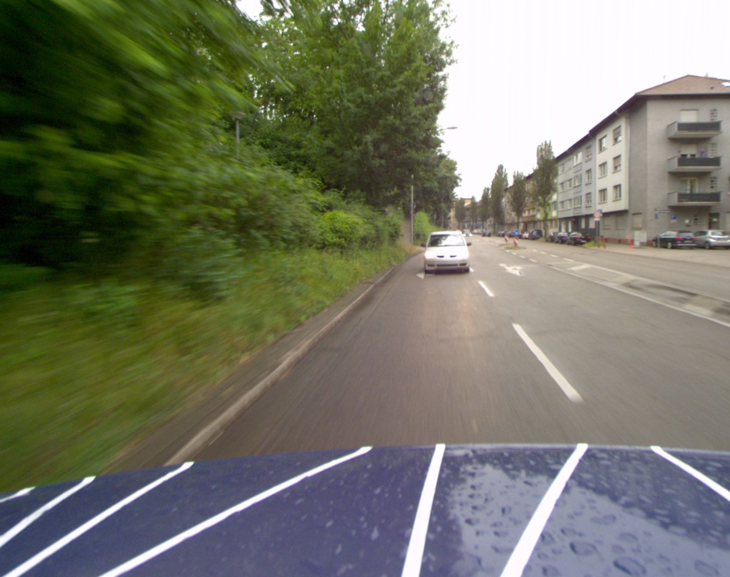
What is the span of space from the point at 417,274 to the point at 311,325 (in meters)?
9.08

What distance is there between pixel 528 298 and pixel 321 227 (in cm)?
709

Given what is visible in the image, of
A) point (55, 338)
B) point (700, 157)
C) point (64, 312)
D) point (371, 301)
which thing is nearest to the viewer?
point (55, 338)

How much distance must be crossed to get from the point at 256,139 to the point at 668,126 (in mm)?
33270

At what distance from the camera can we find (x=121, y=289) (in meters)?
5.75

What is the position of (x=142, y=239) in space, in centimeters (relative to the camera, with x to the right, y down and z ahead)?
(-243, -60, 527)

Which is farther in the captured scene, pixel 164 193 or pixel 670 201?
pixel 670 201

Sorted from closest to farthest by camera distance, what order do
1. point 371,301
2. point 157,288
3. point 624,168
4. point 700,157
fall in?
point 157,288
point 371,301
point 700,157
point 624,168

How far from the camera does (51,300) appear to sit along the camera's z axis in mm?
4929

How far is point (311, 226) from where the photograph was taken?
473 inches

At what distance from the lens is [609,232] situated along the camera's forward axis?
4199cm

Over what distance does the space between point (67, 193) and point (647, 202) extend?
39.5m

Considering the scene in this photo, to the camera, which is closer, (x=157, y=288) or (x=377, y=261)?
(x=157, y=288)

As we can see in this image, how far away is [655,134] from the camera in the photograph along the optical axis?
101ft

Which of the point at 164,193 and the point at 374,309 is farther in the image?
the point at 374,309

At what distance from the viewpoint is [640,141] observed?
108ft

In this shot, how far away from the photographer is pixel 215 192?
5849 millimetres

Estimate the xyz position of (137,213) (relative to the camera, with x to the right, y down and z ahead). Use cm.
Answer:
(-227, -81, 478)

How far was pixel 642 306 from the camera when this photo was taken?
824 centimetres

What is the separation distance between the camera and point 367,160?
18.6 meters

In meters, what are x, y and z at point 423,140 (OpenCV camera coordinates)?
(2.95, -7.17, 19.57)

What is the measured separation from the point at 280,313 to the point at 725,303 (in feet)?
30.2

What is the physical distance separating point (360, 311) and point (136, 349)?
4.99m
